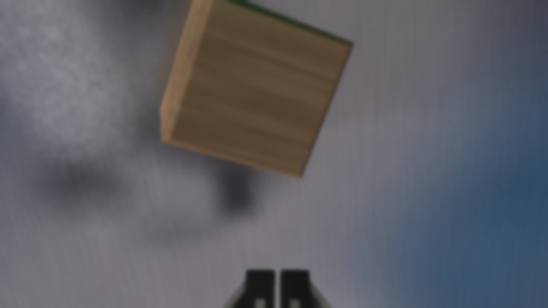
Give the end-effector-frame move to point 408,2, all three parts. Roughly is fine.
Right 34 mm / up 54 mm / forward 50 mm.
Is the block seen at 251,85 still farther away than 20 mm along the line the tool tip is pointing?
No.
the 3d offset from hand to point 45,6 in hand frame
Roughly is fine.
Left 52 mm / up 58 mm / forward 29 mm.
The block seen at 251,85 - up or down from the tool axis in the wrist image?
Up.
Side offset from my fingertips to the block seen at 251,85? Roughly is fine.
Left 5 mm.
